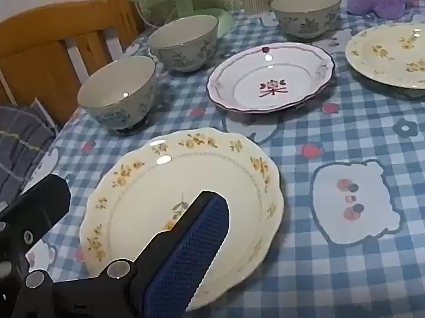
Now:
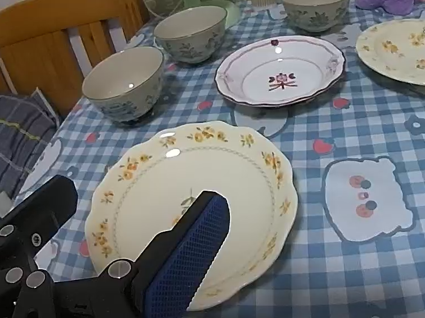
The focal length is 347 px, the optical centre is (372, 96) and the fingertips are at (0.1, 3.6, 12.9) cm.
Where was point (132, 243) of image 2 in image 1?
[125, 246]
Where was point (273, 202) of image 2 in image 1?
[261, 206]
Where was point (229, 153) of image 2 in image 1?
[219, 159]
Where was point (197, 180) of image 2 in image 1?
[187, 186]
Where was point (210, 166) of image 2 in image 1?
[200, 171]
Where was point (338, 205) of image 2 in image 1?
[326, 208]
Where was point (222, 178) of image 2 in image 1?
[212, 182]
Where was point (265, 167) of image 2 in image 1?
[253, 172]
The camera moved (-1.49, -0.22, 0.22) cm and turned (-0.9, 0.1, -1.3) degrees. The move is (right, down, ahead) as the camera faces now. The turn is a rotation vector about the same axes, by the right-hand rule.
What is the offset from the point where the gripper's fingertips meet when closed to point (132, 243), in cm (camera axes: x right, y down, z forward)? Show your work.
In image 1: (125, 246)
Lens distortion: too large to triangulate
Depth ≈ 24.1 cm
Right of the camera ≈ -22.0 cm
Down from the camera ≈ 13.5 cm
From the fingertips = (right, down, depth) - fingertips = (-22.0, 13.5, 24.1) - (0.1, 3.6, 12.9) = (-22.1, 9.9, 11.2) cm
Between the fingers? no
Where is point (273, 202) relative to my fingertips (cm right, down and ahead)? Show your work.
In image 1: (261, 206)
Lens distortion: too large to triangulate
Depth ≈ 29.0 cm
Right of the camera ≈ -8.8 cm
Down from the camera ≈ 9.5 cm
From the fingertips = (right, down, depth) - fingertips = (-8.8, 9.5, 29.0) - (0.1, 3.6, 12.9) = (-8.9, 5.9, 16.1) cm
Between the fingers? no
